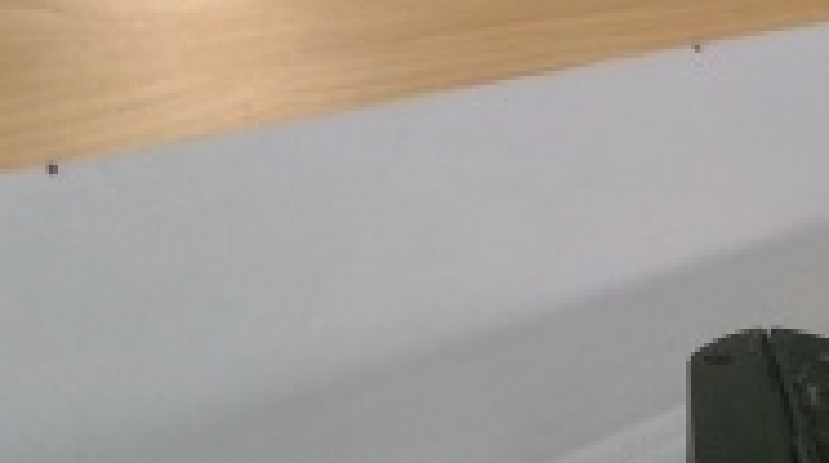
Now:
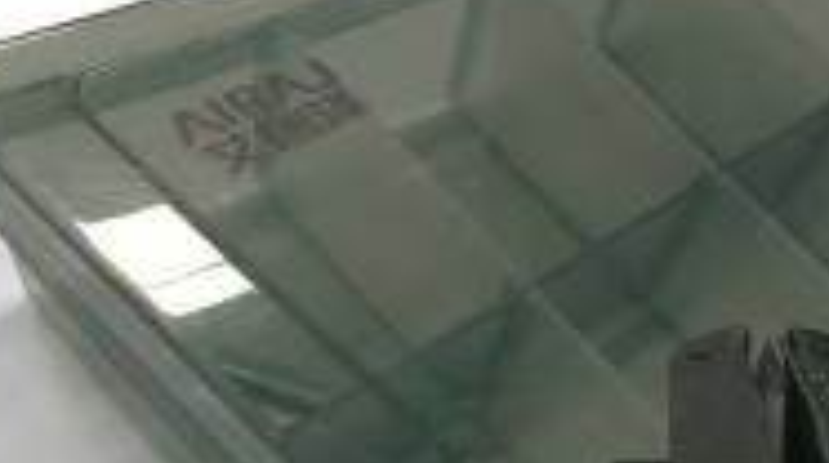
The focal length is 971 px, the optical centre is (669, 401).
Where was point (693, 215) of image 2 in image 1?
out of view
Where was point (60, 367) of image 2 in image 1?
out of view
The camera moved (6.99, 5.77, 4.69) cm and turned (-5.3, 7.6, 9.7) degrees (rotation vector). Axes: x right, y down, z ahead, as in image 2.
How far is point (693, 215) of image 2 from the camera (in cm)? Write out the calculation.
Match in image 1: out of view, so can't triangulate
Depth ≈ 18.5 cm
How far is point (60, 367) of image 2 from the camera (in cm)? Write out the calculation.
Match in image 1: out of view, so can't triangulate
Depth ≈ 16.1 cm
